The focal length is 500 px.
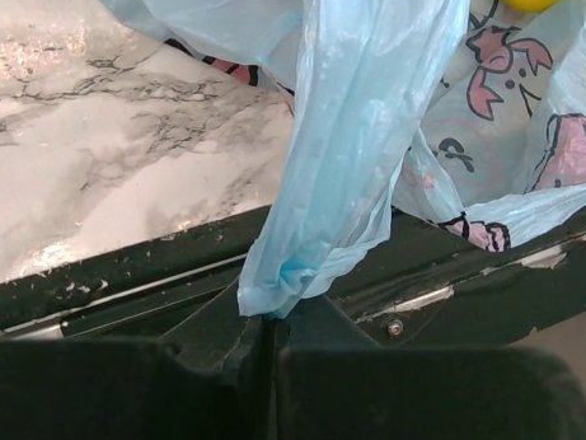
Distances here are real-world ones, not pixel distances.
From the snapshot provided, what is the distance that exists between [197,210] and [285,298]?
0.659ft

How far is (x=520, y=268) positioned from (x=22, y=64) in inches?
13.63

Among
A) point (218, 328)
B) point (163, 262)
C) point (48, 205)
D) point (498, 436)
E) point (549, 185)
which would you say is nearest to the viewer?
point (498, 436)

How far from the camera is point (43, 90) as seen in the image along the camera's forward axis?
0.261 meters

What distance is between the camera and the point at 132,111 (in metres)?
0.275

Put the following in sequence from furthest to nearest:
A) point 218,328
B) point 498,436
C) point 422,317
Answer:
point 422,317 → point 218,328 → point 498,436

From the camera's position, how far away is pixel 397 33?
93 mm

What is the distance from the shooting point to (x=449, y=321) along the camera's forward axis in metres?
0.354

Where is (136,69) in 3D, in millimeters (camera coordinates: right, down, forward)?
(-86, -83, 271)

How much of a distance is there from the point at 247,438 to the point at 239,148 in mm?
237

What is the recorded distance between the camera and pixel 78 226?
0.279 m

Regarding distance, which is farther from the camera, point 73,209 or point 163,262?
point 163,262

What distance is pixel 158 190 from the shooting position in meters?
0.285

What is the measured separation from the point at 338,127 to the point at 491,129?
224mm

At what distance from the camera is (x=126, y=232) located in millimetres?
284

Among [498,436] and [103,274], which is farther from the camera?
[103,274]

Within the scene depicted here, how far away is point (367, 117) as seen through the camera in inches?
3.81

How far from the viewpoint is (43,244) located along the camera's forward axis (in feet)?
0.910

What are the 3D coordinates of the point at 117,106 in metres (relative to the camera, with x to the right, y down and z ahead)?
(-0.097, -0.063, 0.272)

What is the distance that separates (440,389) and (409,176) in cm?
16.0

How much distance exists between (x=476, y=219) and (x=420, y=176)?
0.143 feet

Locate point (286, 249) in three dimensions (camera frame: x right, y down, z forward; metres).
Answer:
(-0.001, 0.006, 0.103)

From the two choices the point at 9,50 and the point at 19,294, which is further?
the point at 19,294
